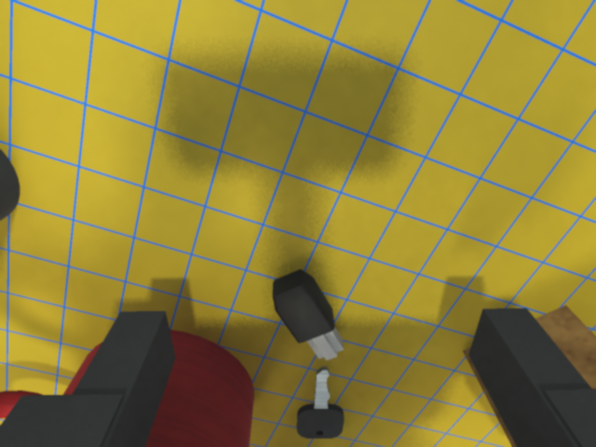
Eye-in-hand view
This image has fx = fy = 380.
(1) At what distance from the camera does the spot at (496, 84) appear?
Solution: Approximately 0.118m
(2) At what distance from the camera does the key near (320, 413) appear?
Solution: Approximately 0.188m
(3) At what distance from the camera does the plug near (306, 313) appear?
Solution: Approximately 0.144m
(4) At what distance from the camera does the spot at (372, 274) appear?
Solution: Approximately 0.152m
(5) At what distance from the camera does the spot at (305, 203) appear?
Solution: Approximately 0.137m
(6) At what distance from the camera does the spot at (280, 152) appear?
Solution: Approximately 0.127m
